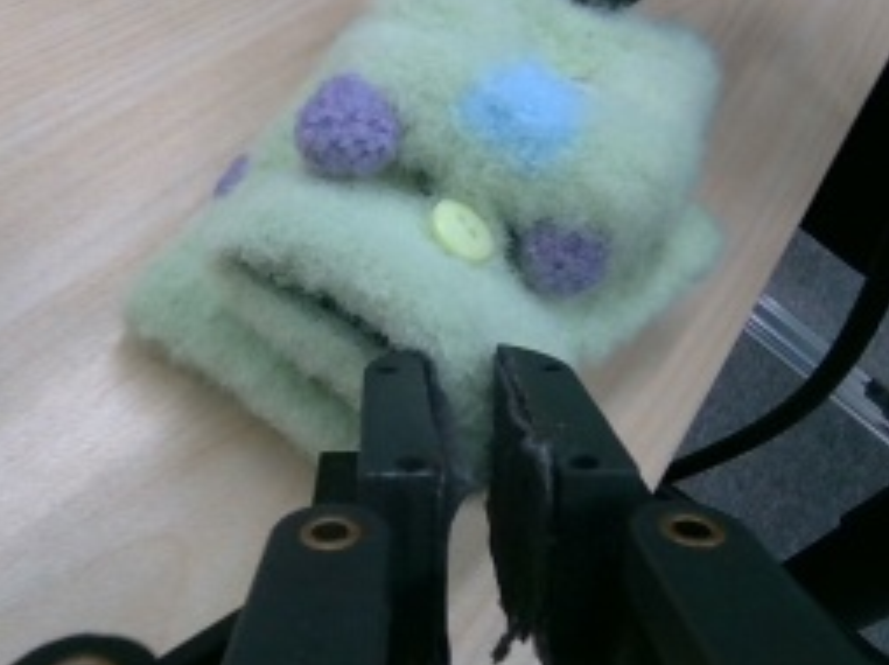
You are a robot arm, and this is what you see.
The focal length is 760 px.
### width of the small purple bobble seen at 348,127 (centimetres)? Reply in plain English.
Roughly 1.4 centimetres.

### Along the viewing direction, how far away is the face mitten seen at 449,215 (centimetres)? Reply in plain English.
Roughly 10.2 centimetres from the viewpoint.

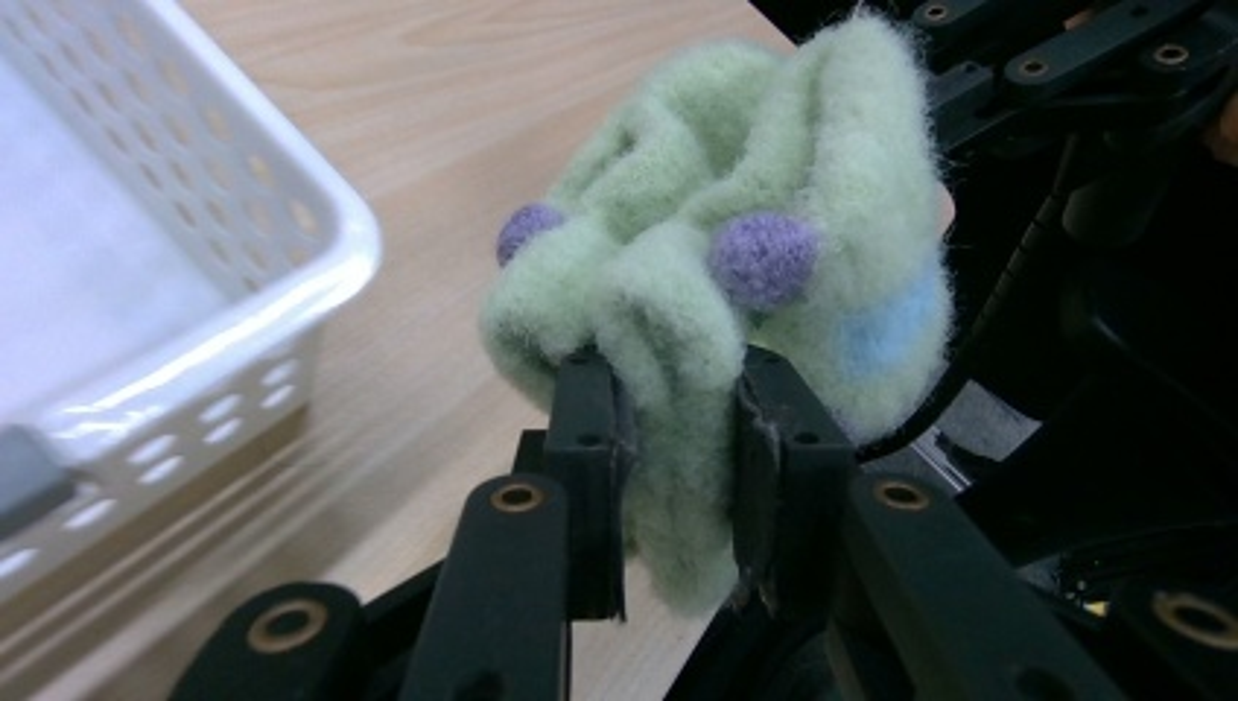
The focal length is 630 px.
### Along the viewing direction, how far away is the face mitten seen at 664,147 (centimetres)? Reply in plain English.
Roughly 10.7 centimetres from the viewpoint.

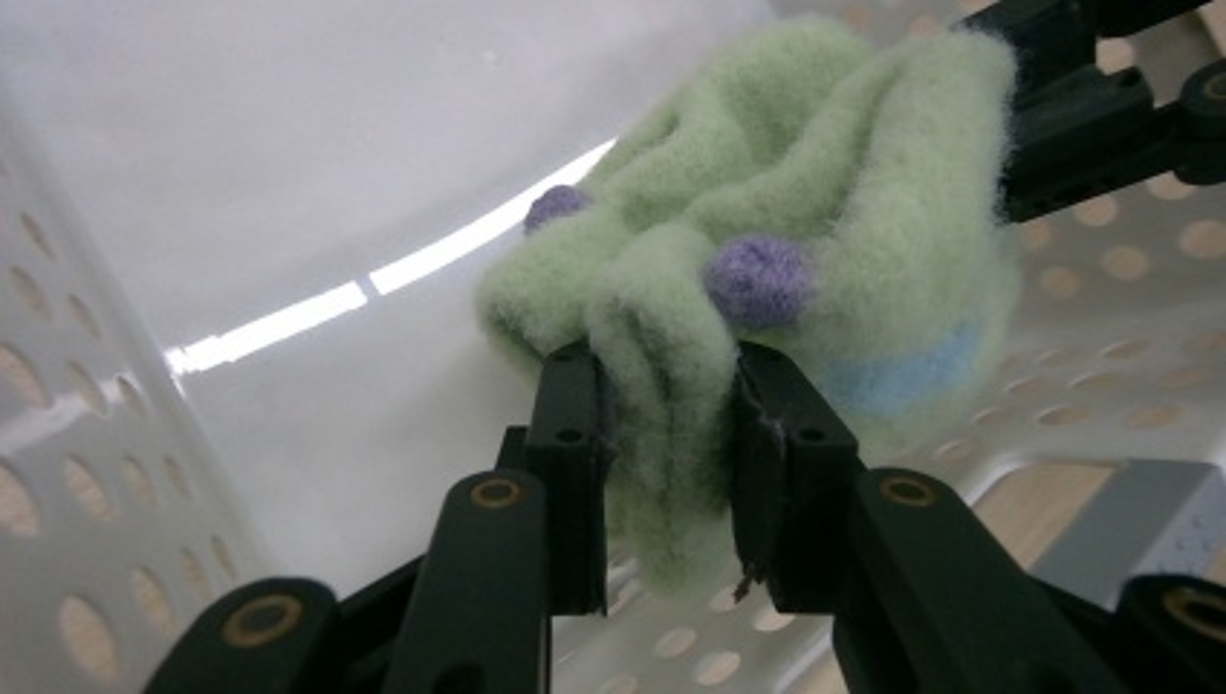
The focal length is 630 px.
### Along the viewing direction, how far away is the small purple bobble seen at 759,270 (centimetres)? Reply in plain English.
Roughly 8.8 centimetres from the viewpoint.

